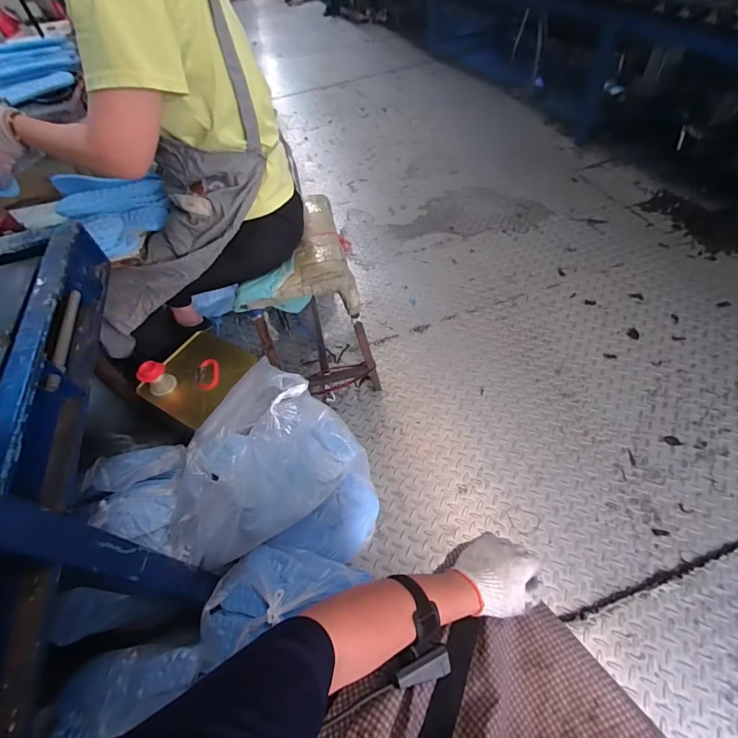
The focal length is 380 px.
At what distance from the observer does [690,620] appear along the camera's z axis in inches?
33.21

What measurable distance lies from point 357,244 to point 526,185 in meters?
1.01

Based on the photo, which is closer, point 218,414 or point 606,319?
point 218,414

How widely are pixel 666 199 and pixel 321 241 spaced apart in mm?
1815

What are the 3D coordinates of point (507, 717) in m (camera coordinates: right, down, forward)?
(0.164, 0.414, 0.454)

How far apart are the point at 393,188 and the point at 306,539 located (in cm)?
183.3

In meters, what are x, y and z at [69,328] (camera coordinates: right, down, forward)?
(-0.472, -0.065, 0.602)

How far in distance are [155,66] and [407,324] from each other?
1.04m

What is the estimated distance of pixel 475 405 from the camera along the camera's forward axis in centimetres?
120.6

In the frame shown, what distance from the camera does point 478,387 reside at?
1.25 metres

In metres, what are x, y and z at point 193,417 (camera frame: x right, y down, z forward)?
(-0.407, 0.113, 0.887)

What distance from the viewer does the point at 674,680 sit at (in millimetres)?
794

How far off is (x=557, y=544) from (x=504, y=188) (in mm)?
1803

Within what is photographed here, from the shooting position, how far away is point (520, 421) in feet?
3.83

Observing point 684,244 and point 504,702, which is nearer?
point 504,702

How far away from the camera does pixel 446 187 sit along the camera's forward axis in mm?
2114

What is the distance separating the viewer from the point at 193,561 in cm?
77.2

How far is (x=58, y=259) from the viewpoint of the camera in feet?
2.00

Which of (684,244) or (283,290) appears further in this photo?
(684,244)

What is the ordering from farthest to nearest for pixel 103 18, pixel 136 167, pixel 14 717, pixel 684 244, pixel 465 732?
1. pixel 684 244
2. pixel 136 167
3. pixel 103 18
4. pixel 465 732
5. pixel 14 717

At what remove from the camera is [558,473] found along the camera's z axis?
1.07 m

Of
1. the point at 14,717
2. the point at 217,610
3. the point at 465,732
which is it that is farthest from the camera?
the point at 217,610

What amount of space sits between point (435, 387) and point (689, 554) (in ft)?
2.48
